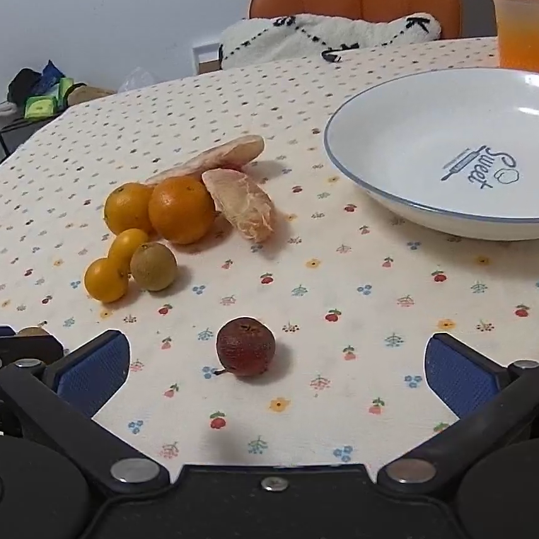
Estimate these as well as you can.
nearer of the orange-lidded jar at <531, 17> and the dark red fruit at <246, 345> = dark red fruit
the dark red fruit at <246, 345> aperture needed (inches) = 1.0
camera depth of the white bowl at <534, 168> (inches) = 10.4
